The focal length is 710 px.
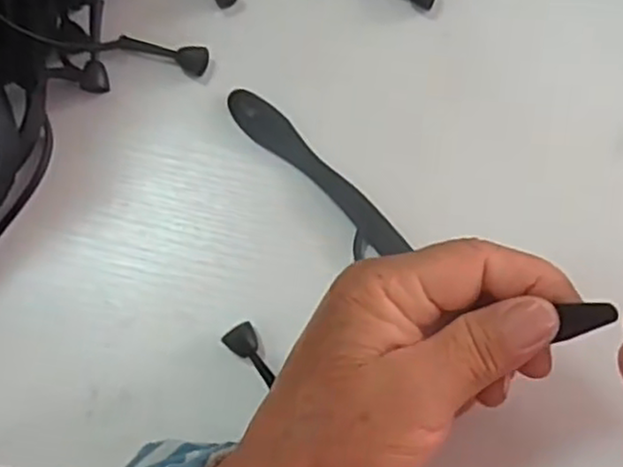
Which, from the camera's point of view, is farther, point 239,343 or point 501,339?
point 239,343

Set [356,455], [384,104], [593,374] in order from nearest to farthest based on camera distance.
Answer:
[356,455] → [593,374] → [384,104]

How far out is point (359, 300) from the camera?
20.5cm

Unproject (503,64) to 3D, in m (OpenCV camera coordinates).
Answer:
(0.084, -0.073, 0.306)

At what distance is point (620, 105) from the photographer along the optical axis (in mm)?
294

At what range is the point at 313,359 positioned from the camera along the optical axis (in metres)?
0.205

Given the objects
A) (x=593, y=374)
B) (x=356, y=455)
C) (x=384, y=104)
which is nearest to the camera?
(x=356, y=455)

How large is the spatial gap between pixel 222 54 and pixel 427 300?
16.3 cm

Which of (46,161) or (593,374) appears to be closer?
(593,374)

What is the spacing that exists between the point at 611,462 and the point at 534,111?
0.479ft

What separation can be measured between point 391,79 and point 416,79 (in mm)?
11

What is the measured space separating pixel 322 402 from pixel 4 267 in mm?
160

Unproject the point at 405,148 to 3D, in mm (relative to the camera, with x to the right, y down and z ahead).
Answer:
(39, -35, 294)

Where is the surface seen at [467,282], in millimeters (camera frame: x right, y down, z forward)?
(47, 15, 208)

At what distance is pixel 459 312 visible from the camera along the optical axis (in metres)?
0.211

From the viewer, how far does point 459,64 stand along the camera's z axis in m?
0.308

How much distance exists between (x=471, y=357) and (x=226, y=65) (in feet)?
0.584

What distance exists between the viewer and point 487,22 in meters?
0.317

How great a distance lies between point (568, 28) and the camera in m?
0.312

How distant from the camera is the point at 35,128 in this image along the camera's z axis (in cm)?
29.9

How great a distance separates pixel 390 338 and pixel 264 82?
0.493 feet

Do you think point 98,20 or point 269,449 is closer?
point 269,449

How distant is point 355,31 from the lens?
1.046ft
